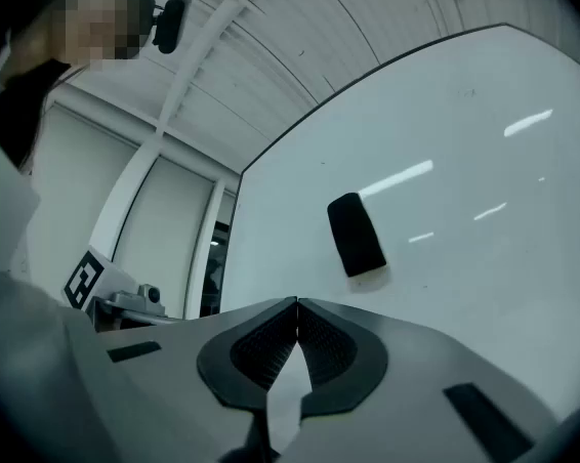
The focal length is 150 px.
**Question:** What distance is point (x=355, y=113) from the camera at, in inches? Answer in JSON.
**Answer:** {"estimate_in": 11.2}

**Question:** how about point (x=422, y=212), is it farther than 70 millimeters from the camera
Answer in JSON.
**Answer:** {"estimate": true}

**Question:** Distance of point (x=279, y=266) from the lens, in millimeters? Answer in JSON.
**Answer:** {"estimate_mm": 314}

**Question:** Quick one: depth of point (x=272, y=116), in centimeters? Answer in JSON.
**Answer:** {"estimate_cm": 132.3}

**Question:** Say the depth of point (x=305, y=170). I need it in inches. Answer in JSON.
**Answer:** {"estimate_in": 13.7}

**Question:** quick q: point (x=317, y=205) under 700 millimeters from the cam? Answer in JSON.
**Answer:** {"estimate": true}

